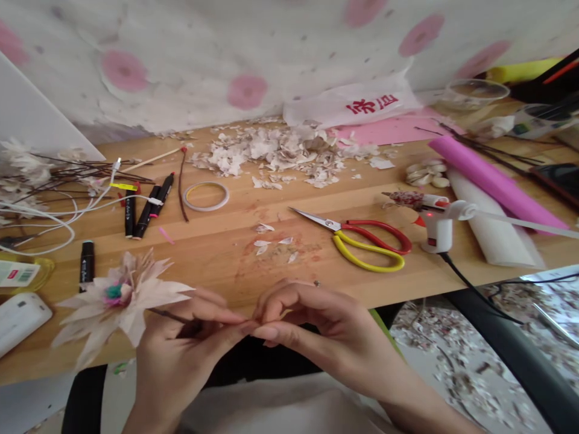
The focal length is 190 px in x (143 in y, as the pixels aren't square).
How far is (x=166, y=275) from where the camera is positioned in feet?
0.833

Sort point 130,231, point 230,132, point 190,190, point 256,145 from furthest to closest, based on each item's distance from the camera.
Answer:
point 230,132 → point 256,145 → point 190,190 → point 130,231

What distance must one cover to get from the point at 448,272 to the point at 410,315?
81.2 centimetres

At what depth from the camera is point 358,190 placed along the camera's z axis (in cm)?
41.8

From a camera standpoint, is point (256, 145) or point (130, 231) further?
point (256, 145)

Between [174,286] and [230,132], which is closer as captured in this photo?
[174,286]

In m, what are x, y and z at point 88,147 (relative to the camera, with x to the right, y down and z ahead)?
(-0.414, -0.197, 0.301)

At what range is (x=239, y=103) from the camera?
44.9cm

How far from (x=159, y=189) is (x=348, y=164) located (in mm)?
397

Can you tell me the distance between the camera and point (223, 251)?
0.295 meters

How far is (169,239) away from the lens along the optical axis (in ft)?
0.942

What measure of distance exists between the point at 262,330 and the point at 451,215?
300mm

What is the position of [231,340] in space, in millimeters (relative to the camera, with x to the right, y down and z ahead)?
(-43, 123, 135)

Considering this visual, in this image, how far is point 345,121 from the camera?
482 millimetres

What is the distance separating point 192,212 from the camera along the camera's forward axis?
1.062 feet

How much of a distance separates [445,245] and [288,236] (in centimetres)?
21.5

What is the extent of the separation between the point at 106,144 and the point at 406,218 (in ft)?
2.267

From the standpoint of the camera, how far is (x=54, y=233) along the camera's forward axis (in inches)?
9.71

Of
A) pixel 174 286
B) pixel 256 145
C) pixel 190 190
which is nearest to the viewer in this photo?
pixel 174 286

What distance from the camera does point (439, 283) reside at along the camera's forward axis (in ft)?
1.114

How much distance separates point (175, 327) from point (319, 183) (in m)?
0.374

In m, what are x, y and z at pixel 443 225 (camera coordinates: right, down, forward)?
(0.199, 0.015, 0.331)
